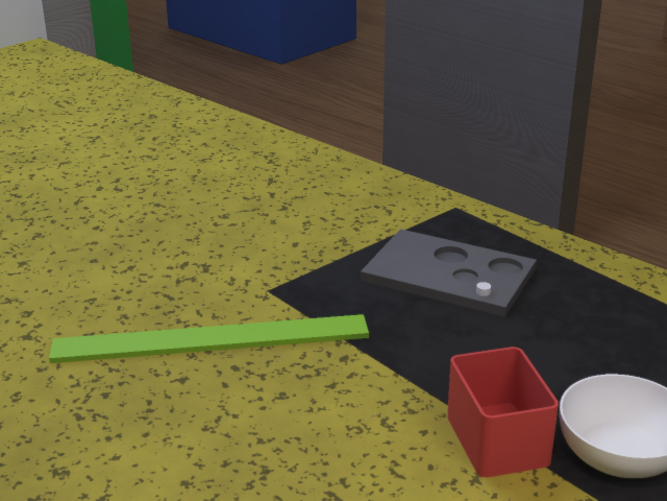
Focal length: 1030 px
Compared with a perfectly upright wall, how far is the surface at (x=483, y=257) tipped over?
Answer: 90°.
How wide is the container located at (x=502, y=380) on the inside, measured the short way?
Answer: 5.4 cm.
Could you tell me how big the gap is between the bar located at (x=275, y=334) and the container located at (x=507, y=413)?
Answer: 12.2 cm.
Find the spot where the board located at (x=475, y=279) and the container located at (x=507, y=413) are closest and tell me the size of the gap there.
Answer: 12.8 cm.
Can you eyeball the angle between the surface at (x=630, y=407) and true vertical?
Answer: 38°.
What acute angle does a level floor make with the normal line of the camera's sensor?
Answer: 29°.
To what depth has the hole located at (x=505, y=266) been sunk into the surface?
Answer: 0.6 cm.
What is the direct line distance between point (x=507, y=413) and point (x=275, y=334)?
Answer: 25.1 cm.
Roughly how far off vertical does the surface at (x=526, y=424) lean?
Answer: 0°.
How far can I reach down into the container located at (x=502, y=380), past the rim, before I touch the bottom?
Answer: 5.3 cm.
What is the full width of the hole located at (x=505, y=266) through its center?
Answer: 3.4 cm.
